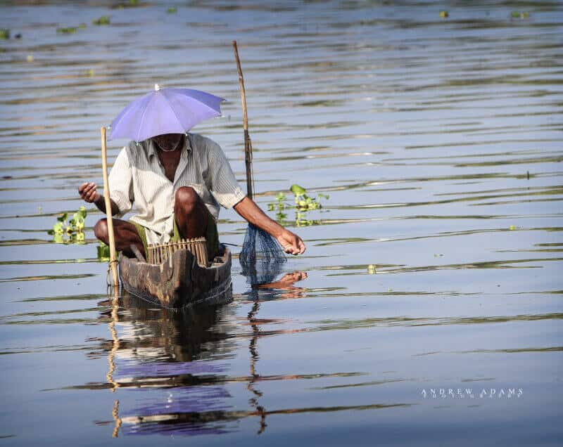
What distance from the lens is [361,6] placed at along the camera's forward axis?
71.2 m

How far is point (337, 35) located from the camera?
2098 inches

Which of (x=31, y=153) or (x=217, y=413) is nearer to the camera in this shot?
(x=217, y=413)

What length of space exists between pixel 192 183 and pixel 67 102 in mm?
21710

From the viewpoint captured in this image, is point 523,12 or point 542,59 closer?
point 542,59

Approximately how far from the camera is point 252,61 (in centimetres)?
4406

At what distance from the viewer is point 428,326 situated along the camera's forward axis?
42.3 ft

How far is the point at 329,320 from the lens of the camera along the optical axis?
1344cm

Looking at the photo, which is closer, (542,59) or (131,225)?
(131,225)

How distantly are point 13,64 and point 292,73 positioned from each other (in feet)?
33.8

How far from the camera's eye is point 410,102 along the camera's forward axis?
106ft

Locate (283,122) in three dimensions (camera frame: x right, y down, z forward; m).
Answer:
(0.03, -1.31, 30.30)

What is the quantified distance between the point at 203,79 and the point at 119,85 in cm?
160

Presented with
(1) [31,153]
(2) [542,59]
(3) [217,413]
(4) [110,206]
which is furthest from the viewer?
(2) [542,59]

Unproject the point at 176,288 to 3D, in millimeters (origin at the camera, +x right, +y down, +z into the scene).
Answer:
(-622, 388, 13867)

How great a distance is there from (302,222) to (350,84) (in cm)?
1721

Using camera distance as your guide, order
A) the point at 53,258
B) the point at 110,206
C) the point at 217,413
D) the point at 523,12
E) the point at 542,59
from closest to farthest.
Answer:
the point at 217,413 < the point at 110,206 < the point at 53,258 < the point at 542,59 < the point at 523,12

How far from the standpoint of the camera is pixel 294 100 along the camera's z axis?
1339 inches

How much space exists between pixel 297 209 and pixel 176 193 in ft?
20.2

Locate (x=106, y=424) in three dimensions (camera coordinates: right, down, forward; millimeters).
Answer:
(-761, 877, 10125)

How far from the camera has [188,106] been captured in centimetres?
1473

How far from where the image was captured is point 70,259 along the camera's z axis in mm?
17969

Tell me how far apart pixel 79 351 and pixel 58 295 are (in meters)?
3.03
